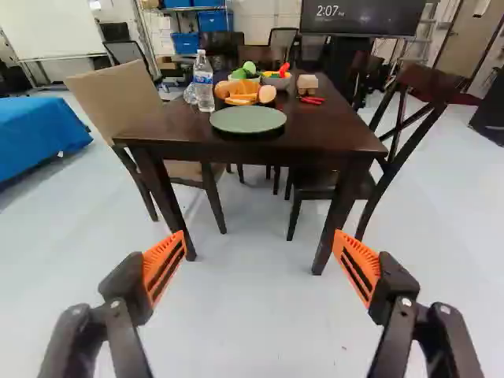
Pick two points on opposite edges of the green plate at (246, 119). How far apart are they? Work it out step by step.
Physical span ≈ 24.9 cm
Endpoints: (210, 122), (286, 117)
Apparent span = √((286 - 210)² + (122 - 117)²) = 76 px
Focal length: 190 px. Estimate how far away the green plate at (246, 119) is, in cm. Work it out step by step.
Distance = focal length × physical span / apparent span = 190 × 24.9 / 76 = 62.2 cm
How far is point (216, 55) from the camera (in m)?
2.79
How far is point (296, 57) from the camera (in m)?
3.49
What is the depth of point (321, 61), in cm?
343.3
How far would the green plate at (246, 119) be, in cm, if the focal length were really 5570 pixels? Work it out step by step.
Distance = focal length × physical span / apparent span = 5570 × 24.9 / 76 = 1824.9 cm
